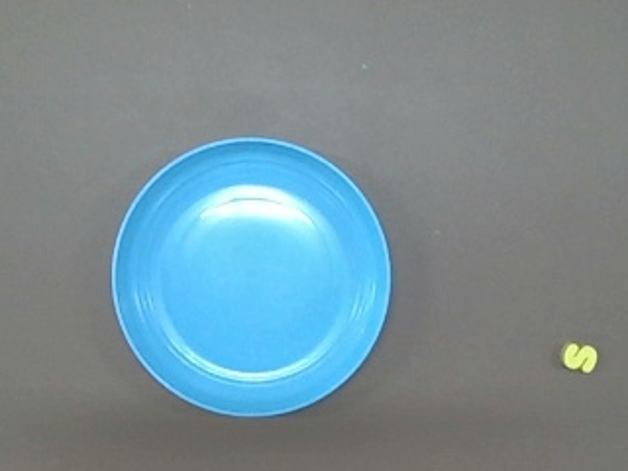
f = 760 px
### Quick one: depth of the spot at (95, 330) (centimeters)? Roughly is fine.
I'd estimate 56 cm.

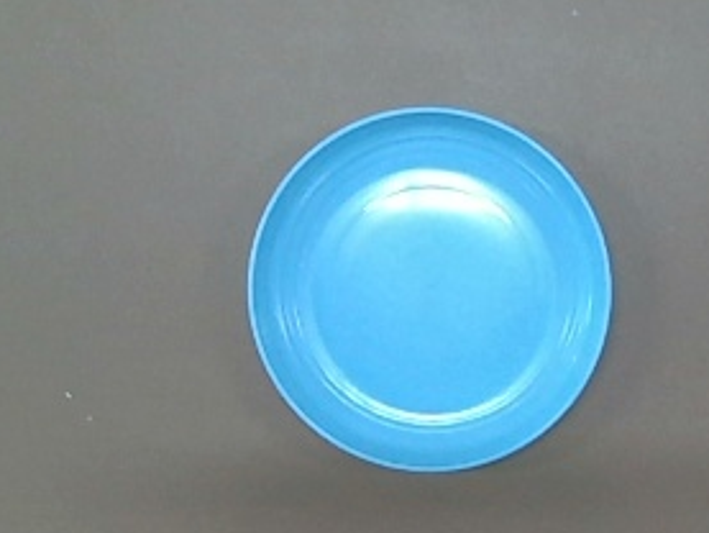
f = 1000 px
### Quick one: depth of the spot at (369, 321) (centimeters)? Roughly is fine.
I'd estimate 56 cm.

